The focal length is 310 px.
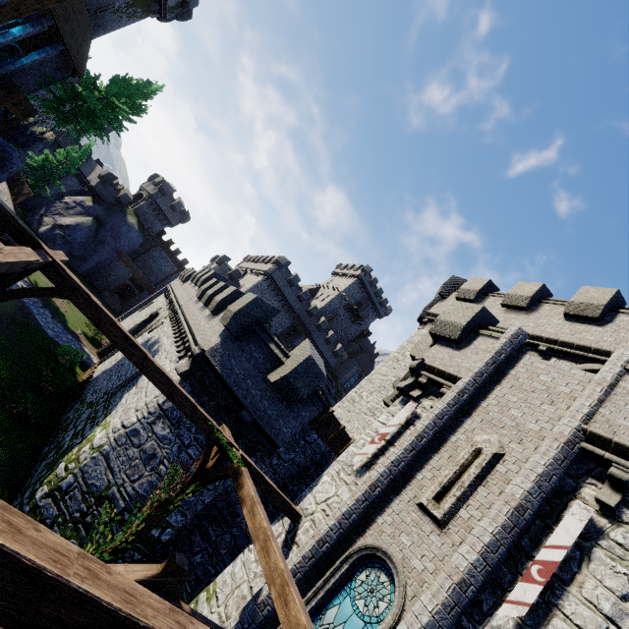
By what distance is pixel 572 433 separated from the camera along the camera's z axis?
733 centimetres

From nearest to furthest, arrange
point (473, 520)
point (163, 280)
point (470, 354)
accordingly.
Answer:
1. point (473, 520)
2. point (470, 354)
3. point (163, 280)

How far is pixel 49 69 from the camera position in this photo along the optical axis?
26.3 metres

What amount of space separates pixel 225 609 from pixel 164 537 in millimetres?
4340

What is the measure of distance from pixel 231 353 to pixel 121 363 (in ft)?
40.6

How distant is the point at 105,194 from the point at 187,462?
4734cm

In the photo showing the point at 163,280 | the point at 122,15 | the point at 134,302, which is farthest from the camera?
the point at 163,280

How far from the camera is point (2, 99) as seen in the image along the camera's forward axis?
21312 millimetres

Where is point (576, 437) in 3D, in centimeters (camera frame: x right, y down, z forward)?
(607, 286, 729)

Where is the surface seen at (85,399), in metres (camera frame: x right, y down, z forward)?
(-13.00, 4.84, 17.89)

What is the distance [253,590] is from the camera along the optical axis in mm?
8727

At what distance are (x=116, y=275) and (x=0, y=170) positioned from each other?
21.0 metres

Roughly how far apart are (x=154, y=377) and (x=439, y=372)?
29.3 feet

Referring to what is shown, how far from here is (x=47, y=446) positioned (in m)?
14.6

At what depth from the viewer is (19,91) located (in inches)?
853

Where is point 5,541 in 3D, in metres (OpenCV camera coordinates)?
(-1.64, 1.20, 1.67)

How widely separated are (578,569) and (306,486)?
1017 cm

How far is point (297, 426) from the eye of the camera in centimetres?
1285

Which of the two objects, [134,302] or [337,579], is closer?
[337,579]

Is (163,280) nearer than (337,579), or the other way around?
(337,579)

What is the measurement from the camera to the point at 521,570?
20.9ft

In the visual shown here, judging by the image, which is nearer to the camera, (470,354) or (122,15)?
(470,354)

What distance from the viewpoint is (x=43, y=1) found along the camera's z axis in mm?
11633
